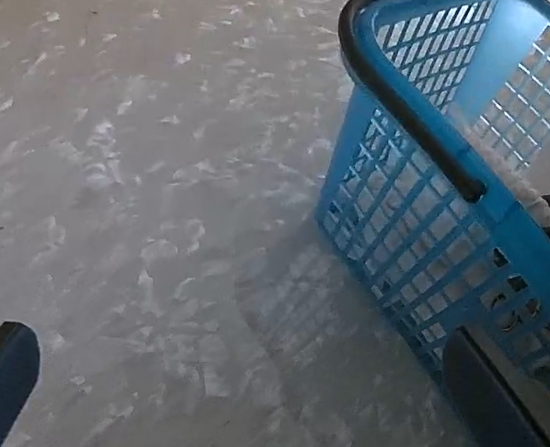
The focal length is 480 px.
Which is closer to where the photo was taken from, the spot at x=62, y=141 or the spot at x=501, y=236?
The spot at x=501, y=236

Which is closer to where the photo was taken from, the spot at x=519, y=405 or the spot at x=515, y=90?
The spot at x=519, y=405

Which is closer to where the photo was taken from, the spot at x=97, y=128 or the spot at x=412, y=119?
The spot at x=412, y=119

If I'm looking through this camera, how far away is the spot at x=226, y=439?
20.4 cm

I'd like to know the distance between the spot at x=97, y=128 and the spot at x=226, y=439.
19.1 cm

